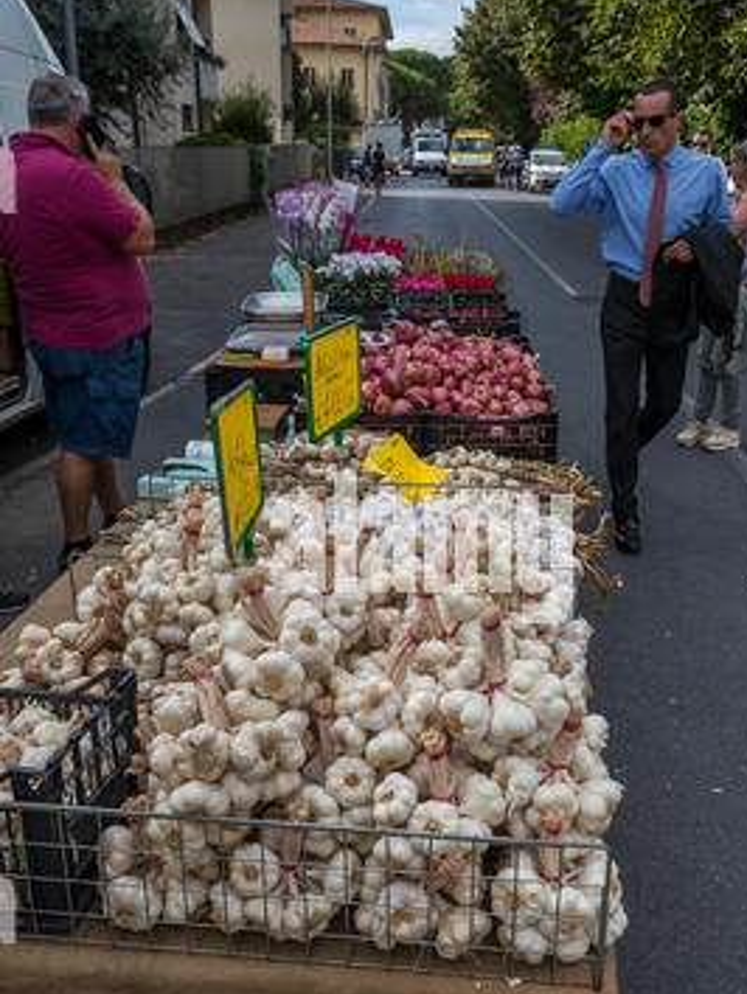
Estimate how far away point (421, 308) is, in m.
7.29
